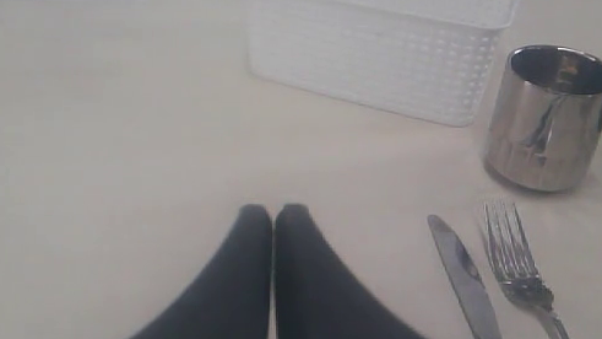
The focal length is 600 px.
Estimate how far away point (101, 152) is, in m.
0.445
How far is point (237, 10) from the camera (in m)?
0.662
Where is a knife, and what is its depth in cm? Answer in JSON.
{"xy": [468, 291], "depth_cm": 33.9}
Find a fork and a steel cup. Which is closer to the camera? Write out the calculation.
Fork: pixel (531, 291), depth ≈ 34.0 cm
Steel cup: pixel (548, 117), depth ≈ 37.7 cm
Comparison: 34.0 < 37.7
Closer: fork
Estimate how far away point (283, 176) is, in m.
0.422
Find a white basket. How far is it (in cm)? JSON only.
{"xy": [378, 46], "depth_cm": 45.9}
